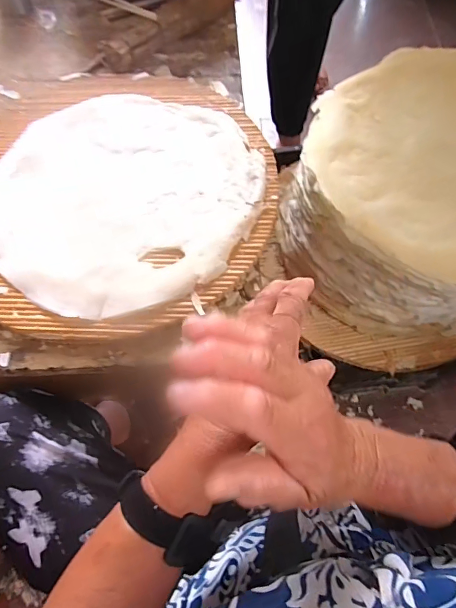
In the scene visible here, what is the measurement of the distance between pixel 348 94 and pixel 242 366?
1.669 feet

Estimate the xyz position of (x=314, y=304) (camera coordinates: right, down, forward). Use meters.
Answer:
(0.136, 0.001, 0.648)

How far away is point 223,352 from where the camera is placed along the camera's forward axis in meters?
0.21

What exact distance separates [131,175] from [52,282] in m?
0.18

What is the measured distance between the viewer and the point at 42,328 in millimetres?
440

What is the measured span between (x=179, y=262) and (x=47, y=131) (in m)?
0.29

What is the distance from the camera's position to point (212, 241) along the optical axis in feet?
1.55

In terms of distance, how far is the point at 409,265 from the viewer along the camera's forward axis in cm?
46.9

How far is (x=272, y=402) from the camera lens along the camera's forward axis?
0.20 metres

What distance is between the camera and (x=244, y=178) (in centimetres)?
51.6

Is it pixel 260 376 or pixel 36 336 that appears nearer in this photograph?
pixel 260 376

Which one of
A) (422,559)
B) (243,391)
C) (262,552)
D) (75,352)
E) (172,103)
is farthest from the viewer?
(172,103)

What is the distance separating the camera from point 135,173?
21.07 inches

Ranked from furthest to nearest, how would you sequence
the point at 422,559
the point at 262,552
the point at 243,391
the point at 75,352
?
the point at 75,352
the point at 262,552
the point at 422,559
the point at 243,391

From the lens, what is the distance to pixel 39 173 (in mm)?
533

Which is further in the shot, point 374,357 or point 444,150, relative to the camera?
point 374,357

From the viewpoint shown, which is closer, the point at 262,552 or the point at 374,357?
the point at 262,552

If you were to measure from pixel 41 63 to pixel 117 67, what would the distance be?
0.436ft

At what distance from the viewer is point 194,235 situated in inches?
18.84

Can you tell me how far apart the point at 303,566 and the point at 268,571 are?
5.2cm

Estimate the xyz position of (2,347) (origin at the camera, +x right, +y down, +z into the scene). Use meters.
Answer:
(-0.244, 0.047, 0.439)

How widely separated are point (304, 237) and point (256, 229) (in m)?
0.13

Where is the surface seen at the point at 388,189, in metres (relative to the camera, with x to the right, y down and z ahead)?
(0.192, -0.137, 0.501)
